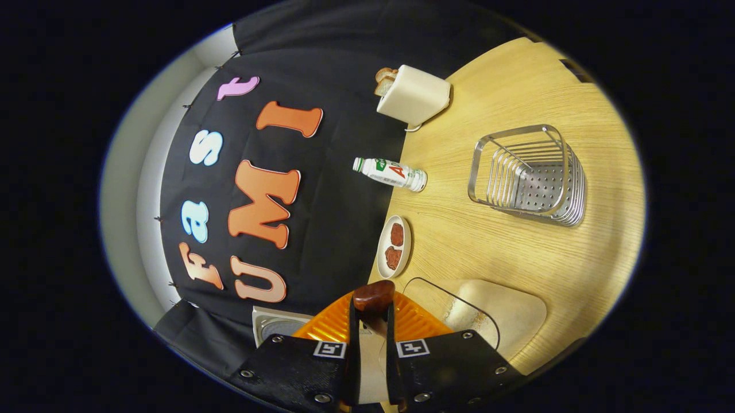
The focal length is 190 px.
Is it the case that the dark brown wooden spoon at (373, 296) is closer to the camera than the white rice cooker at (275, 324)? yep
Which is nearest the camera out of the green cap at (358, 164) and the point at (228, 127)? the green cap at (358, 164)
I'd like to know the distance between the green cap at (358, 164) and the dark brown wooden spoon at (373, 296). Round it. 14 inches
Looking at this photo, what's the depth of the pale wooden bench at (517, 252)? Round it. 6 inches
From the pale wooden bench at (517, 252), how far is the point at (311, 246)? Round it. 30 inches
How far does the point at (324, 330) lie from the point of view of this shot? Round it. 3 inches
Say the depth of the point at (311, 246). Round it. 30 inches
